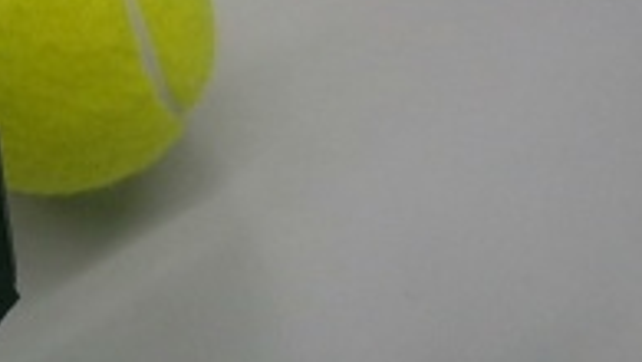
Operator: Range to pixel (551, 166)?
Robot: 219 millimetres
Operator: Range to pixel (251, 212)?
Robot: 184 millimetres
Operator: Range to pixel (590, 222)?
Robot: 216 millimetres
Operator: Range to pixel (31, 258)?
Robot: 162 millimetres
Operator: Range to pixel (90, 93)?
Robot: 124 millimetres
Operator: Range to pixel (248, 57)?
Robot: 200 millimetres
